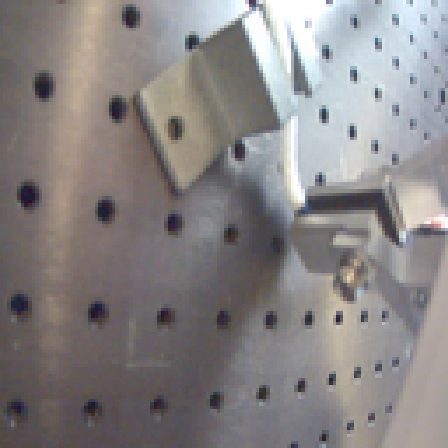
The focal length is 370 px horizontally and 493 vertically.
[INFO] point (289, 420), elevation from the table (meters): 0.00
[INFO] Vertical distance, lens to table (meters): 0.11
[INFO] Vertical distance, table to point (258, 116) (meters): 0.02
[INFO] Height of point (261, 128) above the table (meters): 0.02
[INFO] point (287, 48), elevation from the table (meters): 0.03
